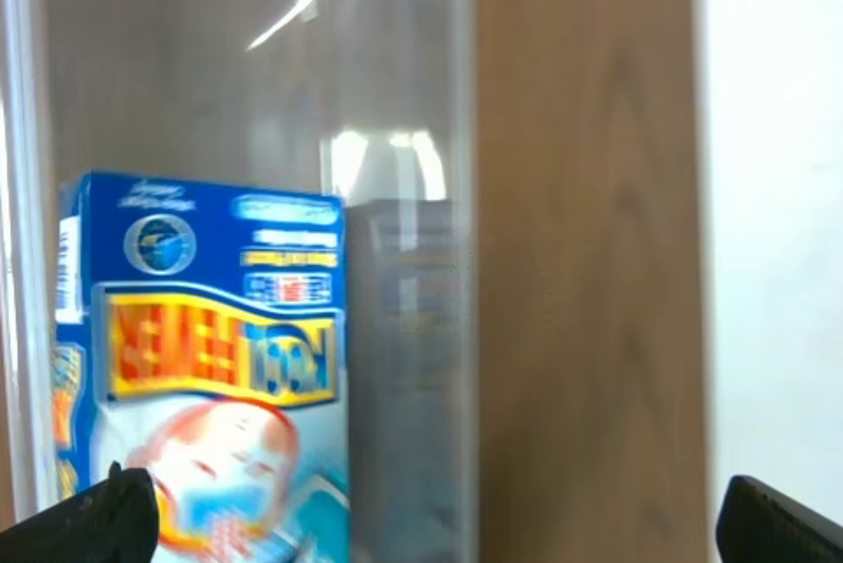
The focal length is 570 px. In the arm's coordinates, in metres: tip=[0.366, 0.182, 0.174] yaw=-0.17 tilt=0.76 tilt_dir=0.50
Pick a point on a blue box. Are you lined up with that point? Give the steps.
Blue box: at (202, 399)
Spot straight below the gripper: (207, 407)
Offset right in the image ≈ -0.003 m
Offset up in the image ≈ 0.004 m
Image right, in the arm's axes = (cos(yaw), sin(yaw)) = (cos(-0.17), sin(-0.17)) = (0.986, -0.169)
Image up, in the arm's axes = (-sin(yaw), cos(yaw)) = (0.169, 0.986)
Move = offset right × image right + offset up × image up = -0.003 × (0.986, -0.169) + 0.004 × (0.169, 0.986) = (-0.002, 0.004) m
New position = tip + move = (0.366, 0.182) + (-0.002, 0.004) = (0.364, 0.186) m
Distance to move = √((-0.002)² + 0.004²) = 0.004 m
Lined up (within 0.02 m)? 0.004 < 0.02, so yes
